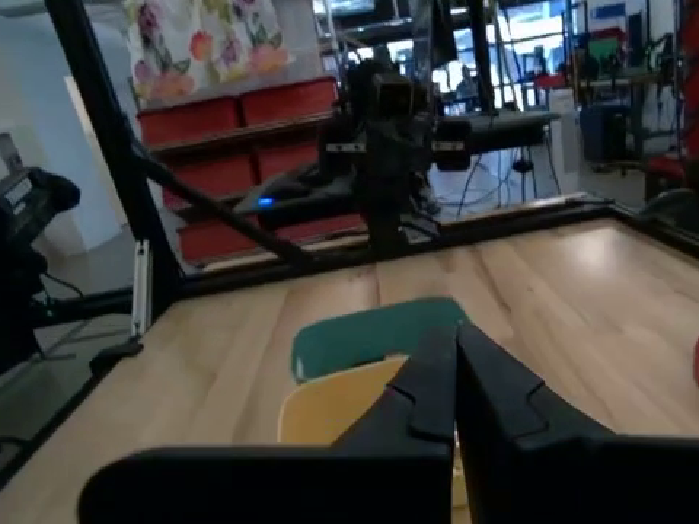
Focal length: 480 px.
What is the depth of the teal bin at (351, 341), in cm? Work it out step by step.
Physical span ≈ 15.9 cm
Edge pixels: (292, 357), (464, 311)
Span in pixels = sqrt((464 - 292)^2 + (357 - 311)^2) = 178 px
Depth = focal length * physical span / span in pixels = 480 * 15.9 / 178 = 42.9 cm
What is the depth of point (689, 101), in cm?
307.3
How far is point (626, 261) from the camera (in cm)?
59.7
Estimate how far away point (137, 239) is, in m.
0.725
